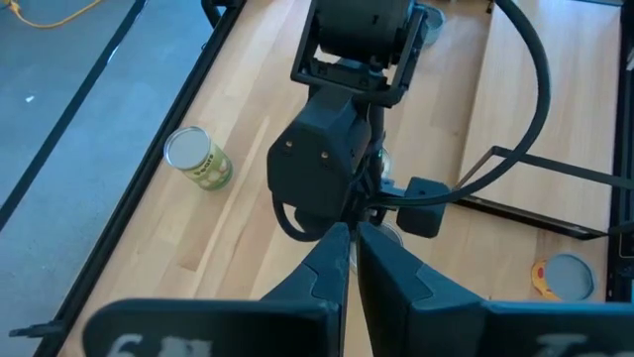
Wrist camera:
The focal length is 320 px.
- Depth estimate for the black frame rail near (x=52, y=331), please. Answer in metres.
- roughly 0.452 m
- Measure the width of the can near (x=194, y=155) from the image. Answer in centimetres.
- roughly 5.8 cm
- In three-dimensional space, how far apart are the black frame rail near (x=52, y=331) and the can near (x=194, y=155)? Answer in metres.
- roughly 0.324 m
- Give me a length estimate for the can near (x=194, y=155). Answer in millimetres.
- roughly 113 mm
